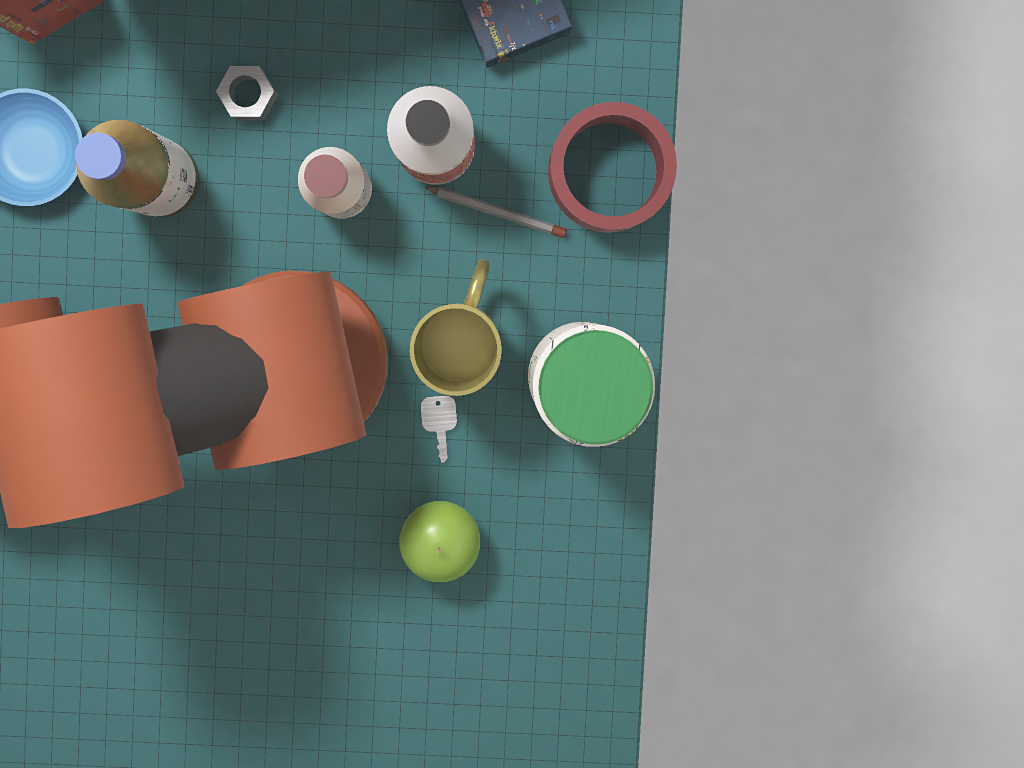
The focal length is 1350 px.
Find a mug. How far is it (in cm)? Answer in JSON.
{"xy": [457, 343], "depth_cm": 106.9}
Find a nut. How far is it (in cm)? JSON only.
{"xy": [230, 86], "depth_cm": 104.1}
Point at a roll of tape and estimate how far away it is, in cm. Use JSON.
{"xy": [641, 127], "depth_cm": 103.3}
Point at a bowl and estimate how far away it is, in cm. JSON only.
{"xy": [35, 147], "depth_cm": 105.5}
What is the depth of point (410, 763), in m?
1.094
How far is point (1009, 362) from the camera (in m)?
1.814
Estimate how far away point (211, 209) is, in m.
1.064
